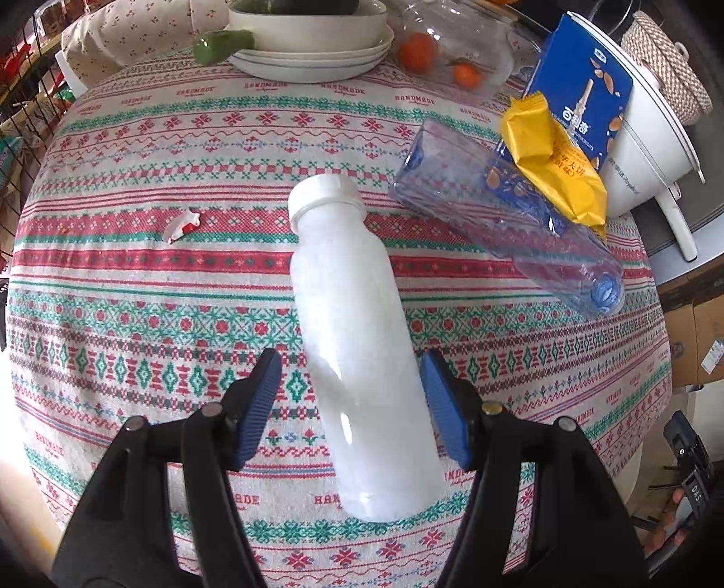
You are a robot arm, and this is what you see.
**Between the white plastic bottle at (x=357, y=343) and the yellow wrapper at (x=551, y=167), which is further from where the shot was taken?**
The yellow wrapper.

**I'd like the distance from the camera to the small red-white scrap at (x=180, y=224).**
148 mm.

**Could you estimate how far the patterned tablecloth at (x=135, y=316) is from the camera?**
127 mm.

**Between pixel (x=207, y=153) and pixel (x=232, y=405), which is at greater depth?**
Pixel (x=207, y=153).

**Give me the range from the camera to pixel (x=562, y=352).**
177 mm.

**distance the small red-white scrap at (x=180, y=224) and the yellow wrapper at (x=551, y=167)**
241 mm.

